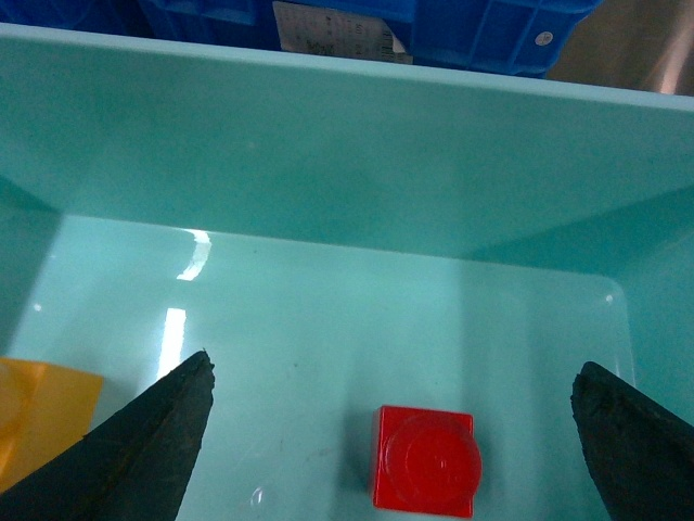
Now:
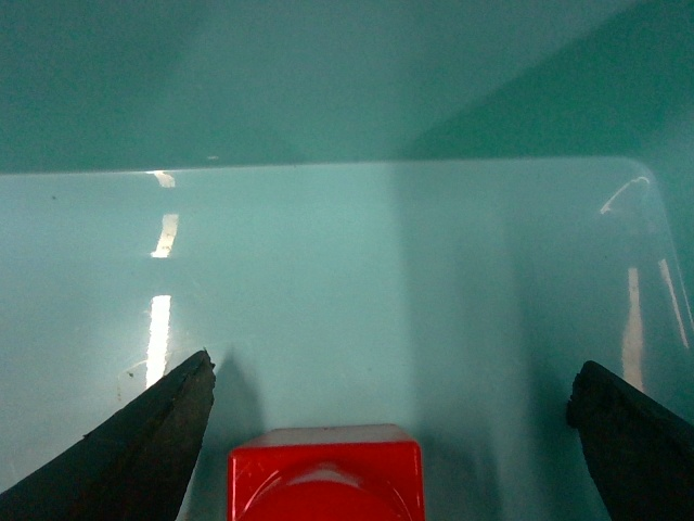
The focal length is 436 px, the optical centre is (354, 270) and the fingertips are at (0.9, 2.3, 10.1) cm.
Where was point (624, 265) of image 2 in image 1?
[598, 339]
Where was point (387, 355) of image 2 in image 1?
[448, 377]
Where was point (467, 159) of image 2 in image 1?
[505, 263]
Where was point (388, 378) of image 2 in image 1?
[447, 391]
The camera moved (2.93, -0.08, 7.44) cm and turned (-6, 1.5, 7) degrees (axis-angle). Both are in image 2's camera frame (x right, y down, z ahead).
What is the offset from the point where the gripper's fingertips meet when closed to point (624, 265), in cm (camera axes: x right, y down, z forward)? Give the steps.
Match in image 1: (598, 339)
Lens distortion: small
Without the rotation = (598, 339) rotated by (6, -1.5, -7) degrees = (585, 263)
Disparity in x = 585 - 624 = -39 px
Pixels from centre = 585 - 354 = 231 px
Depth = (focal length * move right - pixels from centre * move ahead) / disparity = (436 * 2.93 - 231 * 7.44) / (-39) = (1277.48 - 1718.64) / (-39) = -441.16 / (-39) = 11.3 cm
Right of the camera = (x - centre x) * depth / focal length = (624 - 354) * 11.3 / 436 = 7.0 cm
Down from the camera = (y - centre y) * depth / focal length = (265 - 270) * 11.3 / 436 = -0.1 cm
Offset = (right, down, depth) - fingertips = (7.0, -0.1, 11.3) - (0.9, 2.3, 10.1) = (6.1, -2.4, 1.2) cm
Between the fingers? no
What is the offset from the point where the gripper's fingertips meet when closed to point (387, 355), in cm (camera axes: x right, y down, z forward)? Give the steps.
Match in image 1: (448, 377)
Lens distortion: small
Without the rotation = (448, 377) rotated by (6, -1.5, -7) degrees = (444, 318)
Disparity in x = 444 - 387 = 57 px
Pixels from centre = 444 - 354 = 90 px
Depth = (focal length * move right - pixels from centre * move ahead) / disparity = (436 * 2.93 - 90 * 7.44) / 57 = (1277.48 - 669.6) / 57 = 607.88 / 57 = 10.7 cm
Right of the camera = (x - centre x) * depth / focal length = (387 - 354) * 10.7 / 436 = 0.8 cm
Down from the camera = (y - centre y) * depth / focal length = (355 - 270) * 10.7 / 436 = 2.1 cm
Offset = (right, down, depth) - fingertips = (0.8, 2.1, 10.7) - (0.9, 2.3, 10.1) = (-0.1, -0.2, 0.6) cm
Between the fingers? maybe
